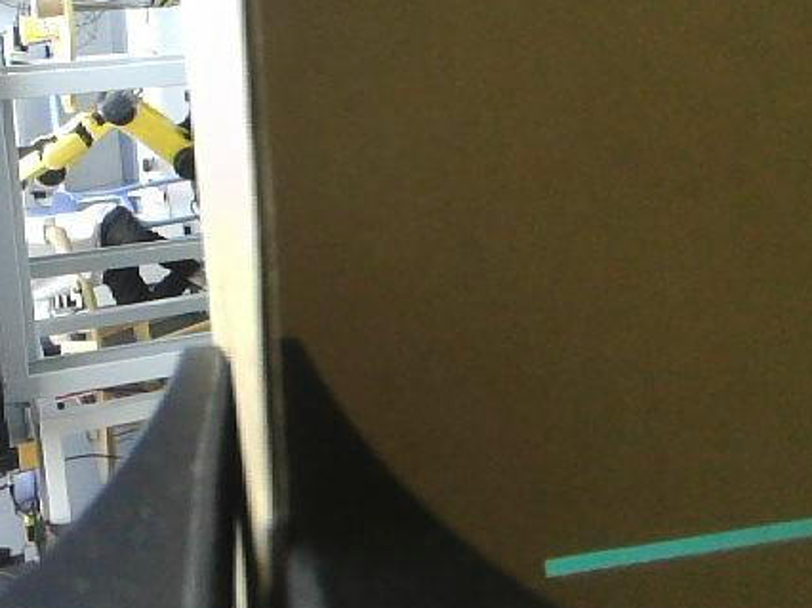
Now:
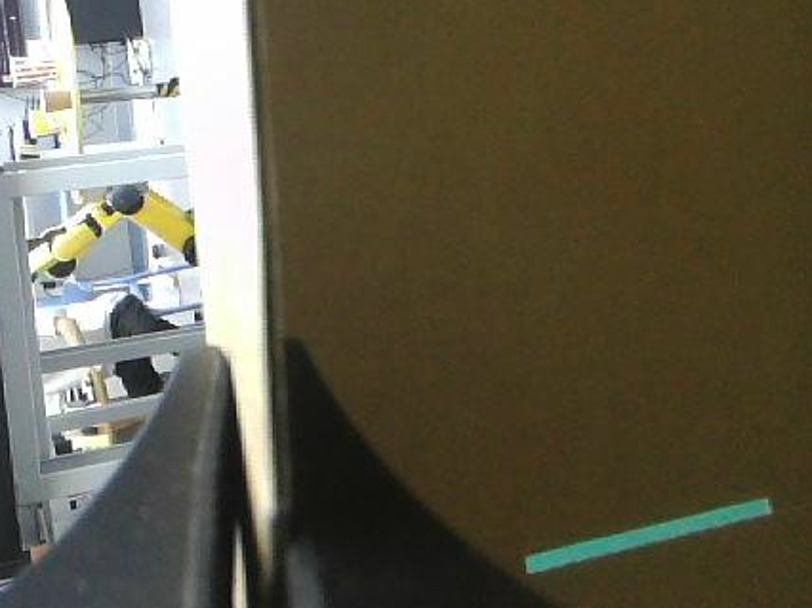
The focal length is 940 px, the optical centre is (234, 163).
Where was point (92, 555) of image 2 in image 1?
on the gripper
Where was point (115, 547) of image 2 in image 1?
on the gripper
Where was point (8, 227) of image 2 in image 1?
out of view
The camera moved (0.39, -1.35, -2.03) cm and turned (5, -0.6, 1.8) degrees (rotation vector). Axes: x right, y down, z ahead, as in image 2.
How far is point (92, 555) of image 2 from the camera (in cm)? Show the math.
In image 1: it moves with the camera, so can't triangulate
Depth by eye ≈ 7.3 cm
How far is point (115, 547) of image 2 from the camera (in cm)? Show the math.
In image 1: it moves with the camera, so can't triangulate
Depth by eye ≈ 7.4 cm
